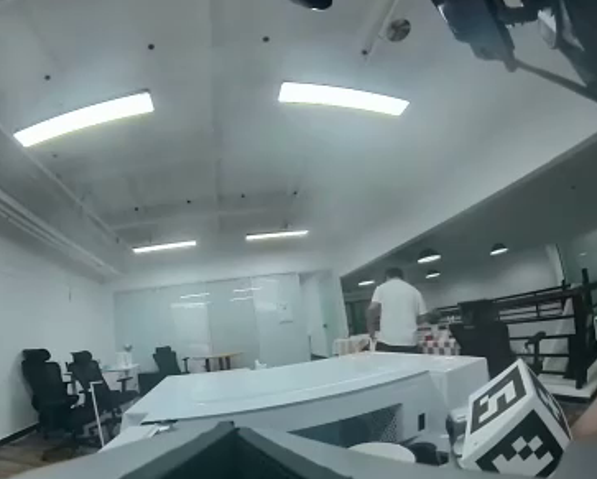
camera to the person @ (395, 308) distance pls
8 ft
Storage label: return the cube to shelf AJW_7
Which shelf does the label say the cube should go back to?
Shelf AJW_7
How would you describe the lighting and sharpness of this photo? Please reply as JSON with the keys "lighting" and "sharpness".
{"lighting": "cool indoor light from ceiling panels", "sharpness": "soft and slightly hazy"}
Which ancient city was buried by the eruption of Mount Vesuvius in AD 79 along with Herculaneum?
The Roman city of Pompeii was buried along with Herculaneum.
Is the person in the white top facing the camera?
No, the person has their back to the camera.
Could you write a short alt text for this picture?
A person in a white top stands beyond a white table in a bright room with black office chairs and ceiling lights.
